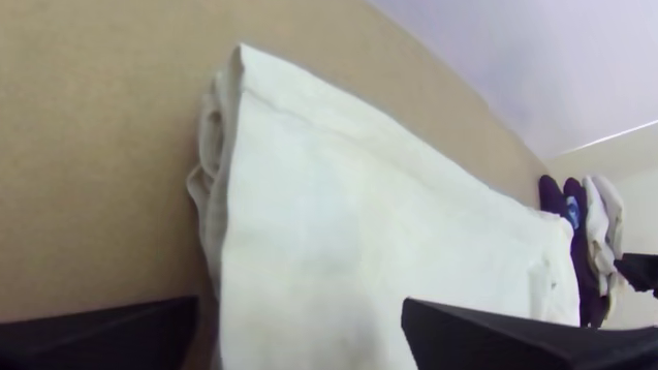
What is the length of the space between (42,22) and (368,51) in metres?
0.23

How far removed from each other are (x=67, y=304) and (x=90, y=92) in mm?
78

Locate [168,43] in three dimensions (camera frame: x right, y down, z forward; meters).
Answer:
(-0.071, -0.066, 0.142)

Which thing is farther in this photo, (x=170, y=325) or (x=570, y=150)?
(x=570, y=150)

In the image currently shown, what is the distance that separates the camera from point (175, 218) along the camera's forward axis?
0.12 meters

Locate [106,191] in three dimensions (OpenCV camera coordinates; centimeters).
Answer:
(-7.7, 0.1, 10.7)

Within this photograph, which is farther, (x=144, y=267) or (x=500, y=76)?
(x=500, y=76)

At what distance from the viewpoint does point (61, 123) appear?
0.326ft

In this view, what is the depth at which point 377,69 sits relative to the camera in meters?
0.27

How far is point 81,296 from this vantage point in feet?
0.29

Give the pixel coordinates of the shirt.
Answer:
(323, 198)

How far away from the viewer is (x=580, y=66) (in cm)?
61.8

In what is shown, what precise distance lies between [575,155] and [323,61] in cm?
137.7

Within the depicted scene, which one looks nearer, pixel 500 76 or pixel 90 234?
pixel 90 234

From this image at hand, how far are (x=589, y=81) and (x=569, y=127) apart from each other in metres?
0.30

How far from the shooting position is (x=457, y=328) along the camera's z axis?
78 millimetres

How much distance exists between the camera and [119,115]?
0.385ft

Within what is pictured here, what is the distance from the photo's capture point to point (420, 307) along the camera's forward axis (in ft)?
0.32
